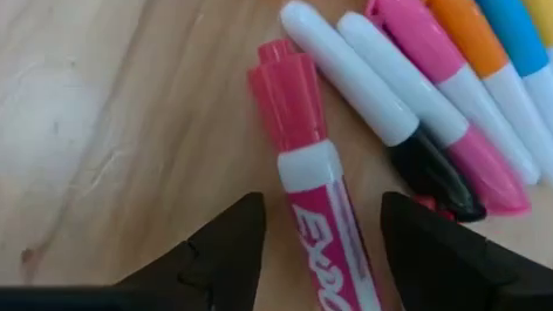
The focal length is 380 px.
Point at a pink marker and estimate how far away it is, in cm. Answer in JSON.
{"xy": [312, 213], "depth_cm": 9.7}
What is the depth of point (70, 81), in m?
0.095
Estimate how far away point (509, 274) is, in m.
0.062
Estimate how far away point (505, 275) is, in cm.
6.2
